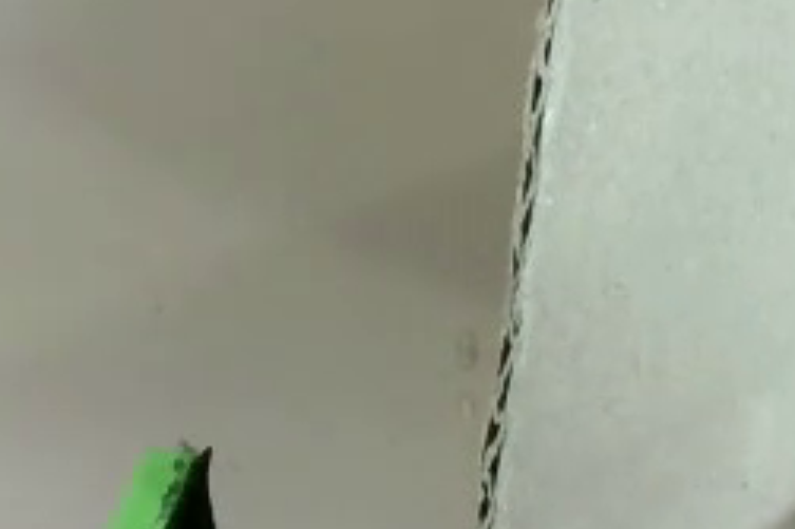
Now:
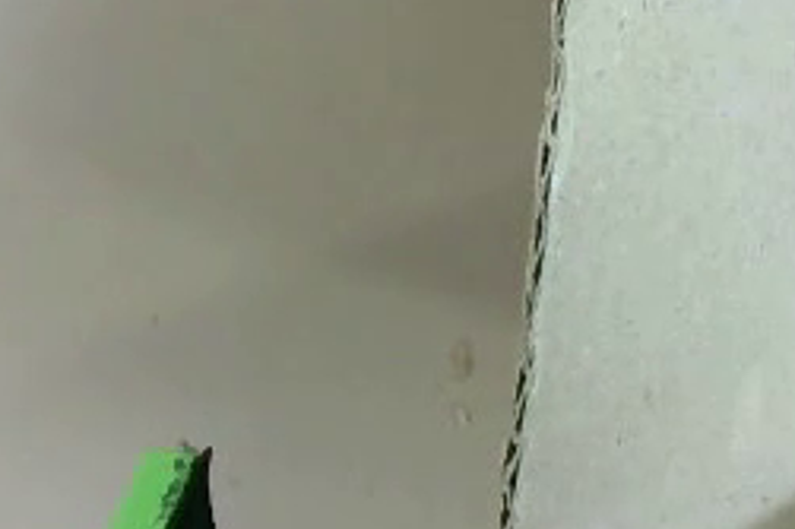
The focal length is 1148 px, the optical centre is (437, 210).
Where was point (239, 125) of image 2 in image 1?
[239, 113]
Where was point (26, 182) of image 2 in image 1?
[26, 171]
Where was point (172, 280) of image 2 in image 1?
[173, 270]
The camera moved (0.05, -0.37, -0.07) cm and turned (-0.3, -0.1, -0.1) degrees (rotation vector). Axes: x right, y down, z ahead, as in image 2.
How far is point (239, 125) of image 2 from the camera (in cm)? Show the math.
Same point in image 1: (239, 113)
Lens distortion: small
Corrected for the turn = (239, 113) rotated by (0.3, 0.1, 0.1) degrees = (241, 107)
Disparity in y = 107 - 125 = -18 px
Pixels from centre = 107 - 210 = -103 px
Depth = (focal length * move down - pixels from centre * move ahead) / disparity = (1148 * (-0.37) - (-103) * (-0.07)) / (-18) = (-424.76 - 7.21) / (-18) = -431.97 / (-18) = 24.0 cm
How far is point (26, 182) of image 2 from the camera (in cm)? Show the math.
Same point in image 1: (26, 171)
Lens distortion: too large to triangulate
Depth ~ 23.7 cm
